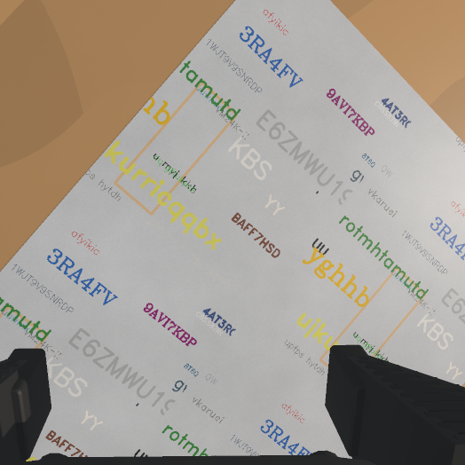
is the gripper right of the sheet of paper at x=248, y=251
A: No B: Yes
A
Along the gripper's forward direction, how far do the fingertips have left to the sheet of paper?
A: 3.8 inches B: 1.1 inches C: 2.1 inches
A
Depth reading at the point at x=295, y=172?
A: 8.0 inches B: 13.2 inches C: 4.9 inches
A
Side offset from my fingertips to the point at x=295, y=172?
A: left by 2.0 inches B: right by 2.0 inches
B
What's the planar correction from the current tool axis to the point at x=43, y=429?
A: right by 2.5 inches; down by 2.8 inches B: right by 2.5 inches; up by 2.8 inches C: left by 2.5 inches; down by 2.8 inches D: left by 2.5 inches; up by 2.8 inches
C
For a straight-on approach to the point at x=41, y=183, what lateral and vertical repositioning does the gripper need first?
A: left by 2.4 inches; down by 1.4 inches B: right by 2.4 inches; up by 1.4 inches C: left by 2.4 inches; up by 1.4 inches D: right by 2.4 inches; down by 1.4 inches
C
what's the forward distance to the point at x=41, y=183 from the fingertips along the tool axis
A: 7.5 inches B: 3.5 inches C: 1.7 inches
B
